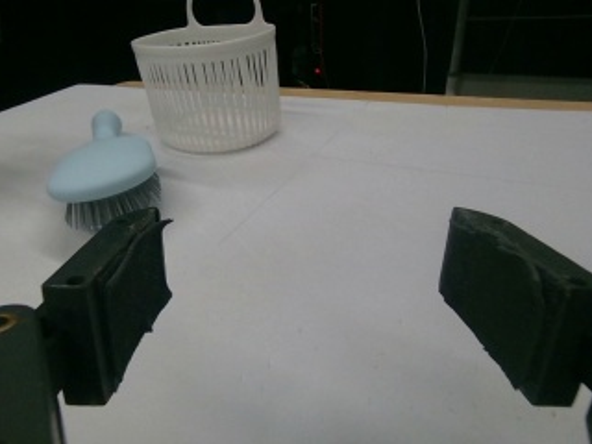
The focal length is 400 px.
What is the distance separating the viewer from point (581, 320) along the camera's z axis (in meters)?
0.07

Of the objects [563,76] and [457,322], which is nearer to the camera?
[457,322]

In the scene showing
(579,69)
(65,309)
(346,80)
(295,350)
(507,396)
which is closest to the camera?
(65,309)

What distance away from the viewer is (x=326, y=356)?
17.3 centimetres

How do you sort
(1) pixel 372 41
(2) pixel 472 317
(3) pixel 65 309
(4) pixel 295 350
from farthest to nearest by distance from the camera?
(1) pixel 372 41 → (4) pixel 295 350 → (2) pixel 472 317 → (3) pixel 65 309

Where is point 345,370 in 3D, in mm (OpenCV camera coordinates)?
(20, 61, 166)

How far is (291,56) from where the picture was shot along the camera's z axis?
202.3 centimetres

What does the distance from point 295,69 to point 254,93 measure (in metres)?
1.85

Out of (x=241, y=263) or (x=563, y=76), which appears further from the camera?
(x=563, y=76)

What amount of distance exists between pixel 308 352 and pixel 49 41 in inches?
56.97

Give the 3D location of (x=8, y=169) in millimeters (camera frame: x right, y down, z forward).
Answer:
(-279, -51, 371)

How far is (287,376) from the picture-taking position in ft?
0.54

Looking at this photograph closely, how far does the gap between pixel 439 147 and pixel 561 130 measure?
105 millimetres

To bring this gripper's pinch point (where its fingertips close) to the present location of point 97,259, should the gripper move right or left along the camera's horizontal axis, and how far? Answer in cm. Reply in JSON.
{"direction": "left", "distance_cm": 3.8}

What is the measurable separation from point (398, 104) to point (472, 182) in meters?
0.18

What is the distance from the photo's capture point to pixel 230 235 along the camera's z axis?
251 mm

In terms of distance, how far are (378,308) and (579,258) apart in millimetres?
111

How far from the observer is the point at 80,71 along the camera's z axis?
135.9cm

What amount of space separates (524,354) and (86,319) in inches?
3.09

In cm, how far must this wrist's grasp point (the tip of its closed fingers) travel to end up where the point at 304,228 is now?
14.1

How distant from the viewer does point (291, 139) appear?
37.5cm

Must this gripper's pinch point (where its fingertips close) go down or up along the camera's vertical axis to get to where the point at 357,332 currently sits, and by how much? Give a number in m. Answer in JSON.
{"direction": "down", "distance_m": 0.043}

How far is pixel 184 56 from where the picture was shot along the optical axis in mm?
306

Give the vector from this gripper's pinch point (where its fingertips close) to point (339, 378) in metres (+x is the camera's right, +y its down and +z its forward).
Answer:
(0.016, 0.057, 0.051)

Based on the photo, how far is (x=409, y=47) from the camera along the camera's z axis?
1.58 metres

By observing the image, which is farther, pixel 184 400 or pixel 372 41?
pixel 372 41

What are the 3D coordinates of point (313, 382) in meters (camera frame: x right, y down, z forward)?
(0.007, 0.065, 0.162)
